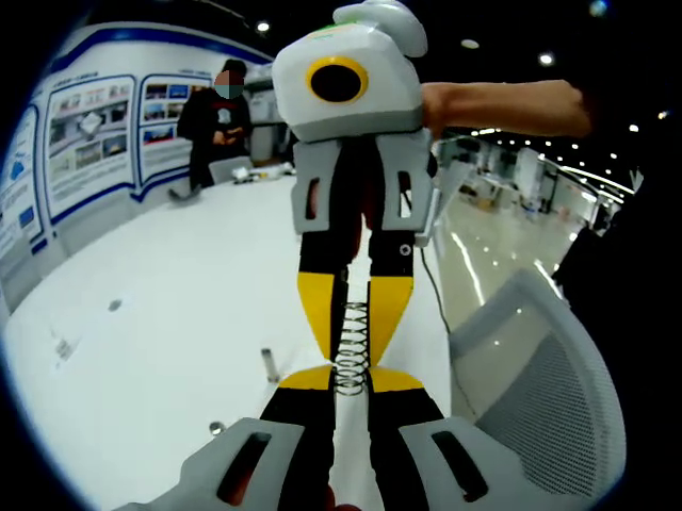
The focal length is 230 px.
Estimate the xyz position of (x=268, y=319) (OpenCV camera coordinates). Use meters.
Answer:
(-0.118, 0.092, 0.327)

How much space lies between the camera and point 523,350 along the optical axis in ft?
0.67

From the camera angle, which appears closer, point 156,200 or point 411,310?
point 411,310

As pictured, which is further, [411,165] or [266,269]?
[266,269]

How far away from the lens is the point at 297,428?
5.2cm

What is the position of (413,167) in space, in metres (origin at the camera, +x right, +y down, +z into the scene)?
(0.036, -0.049, 0.108)

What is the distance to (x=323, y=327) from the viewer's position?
10.8 centimetres

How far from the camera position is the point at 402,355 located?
28.9 cm

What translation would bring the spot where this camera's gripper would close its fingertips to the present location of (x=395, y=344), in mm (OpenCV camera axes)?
(70, 63, 190)

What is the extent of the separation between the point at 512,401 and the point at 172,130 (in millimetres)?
2759

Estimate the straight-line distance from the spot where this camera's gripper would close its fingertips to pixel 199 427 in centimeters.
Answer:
21.1

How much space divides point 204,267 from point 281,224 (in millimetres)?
293

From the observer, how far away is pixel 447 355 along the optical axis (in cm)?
28.8

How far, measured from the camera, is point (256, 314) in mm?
332

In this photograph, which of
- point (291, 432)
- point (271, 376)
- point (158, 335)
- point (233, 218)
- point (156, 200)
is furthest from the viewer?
point (156, 200)

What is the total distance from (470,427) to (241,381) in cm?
26.3

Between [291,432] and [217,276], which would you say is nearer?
[291,432]

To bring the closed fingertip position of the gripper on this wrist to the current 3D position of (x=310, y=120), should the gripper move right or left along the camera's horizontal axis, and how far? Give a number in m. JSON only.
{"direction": "left", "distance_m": 0.021}

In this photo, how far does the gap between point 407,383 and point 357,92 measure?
0.425ft

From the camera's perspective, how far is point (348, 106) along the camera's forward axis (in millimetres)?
91

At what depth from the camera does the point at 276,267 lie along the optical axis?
1.491ft

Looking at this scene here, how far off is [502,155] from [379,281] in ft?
21.61

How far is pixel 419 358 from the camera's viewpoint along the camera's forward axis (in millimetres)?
284

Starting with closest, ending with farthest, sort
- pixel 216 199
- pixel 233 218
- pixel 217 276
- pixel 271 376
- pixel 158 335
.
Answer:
pixel 271 376 → pixel 158 335 → pixel 217 276 → pixel 233 218 → pixel 216 199

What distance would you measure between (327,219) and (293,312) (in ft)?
0.87

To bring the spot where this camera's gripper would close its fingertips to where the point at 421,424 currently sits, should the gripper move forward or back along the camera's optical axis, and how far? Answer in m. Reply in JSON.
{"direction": "back", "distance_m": 0.061}

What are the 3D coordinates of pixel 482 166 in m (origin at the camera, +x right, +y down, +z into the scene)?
(3.763, -2.574, 4.981)
